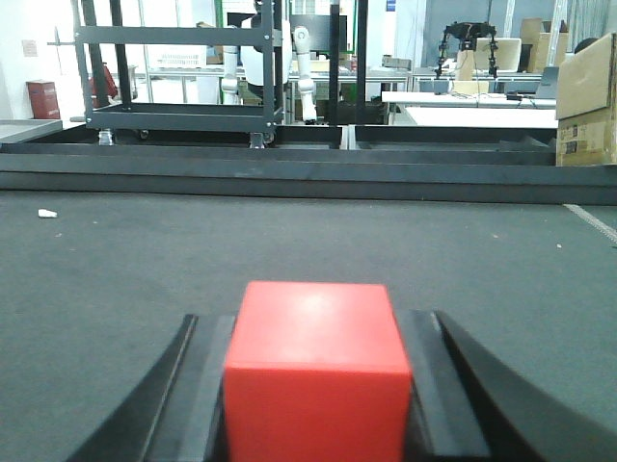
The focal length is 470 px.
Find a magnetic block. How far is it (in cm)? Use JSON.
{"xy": [313, 384], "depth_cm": 8.4}
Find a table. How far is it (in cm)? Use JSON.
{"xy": [500, 259], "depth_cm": 71.9}
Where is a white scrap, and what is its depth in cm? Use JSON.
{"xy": [46, 214], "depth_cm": 87.3}
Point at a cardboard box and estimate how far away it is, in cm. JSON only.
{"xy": [589, 97], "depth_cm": 95.8}
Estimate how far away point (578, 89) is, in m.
1.006
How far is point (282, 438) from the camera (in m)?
0.086
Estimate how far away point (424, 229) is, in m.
0.825
